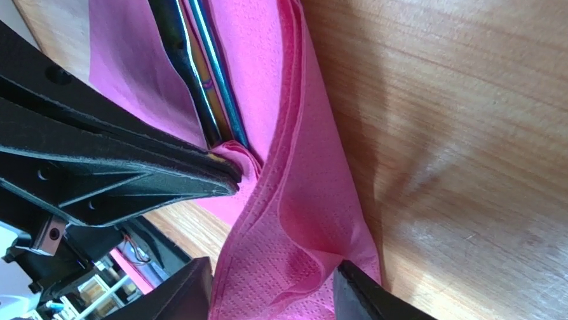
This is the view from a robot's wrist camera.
the napkin at (x=292, y=213) lateral offset (mm; count right as positive): 7
the napkin at (x=292, y=213) depth value (mm): 131
